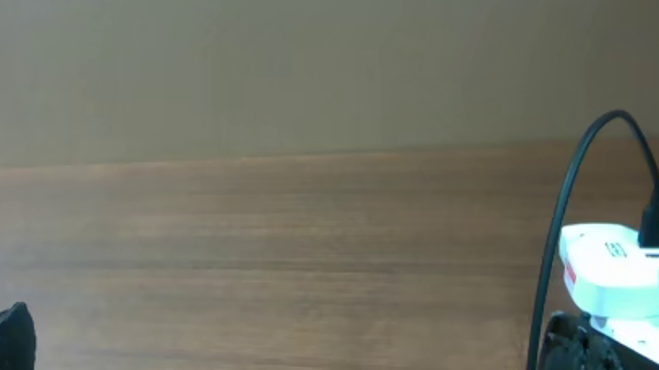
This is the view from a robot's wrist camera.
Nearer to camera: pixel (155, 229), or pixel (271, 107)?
pixel (155, 229)

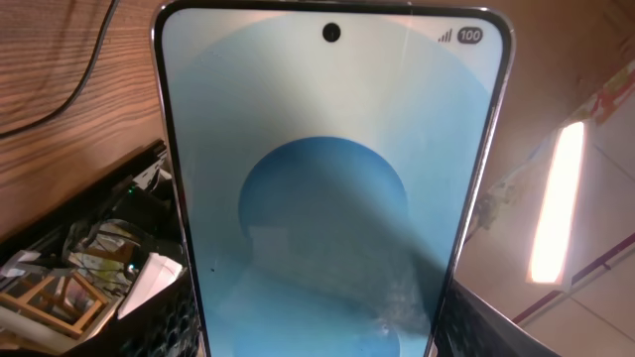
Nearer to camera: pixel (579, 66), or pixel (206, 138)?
pixel (206, 138)

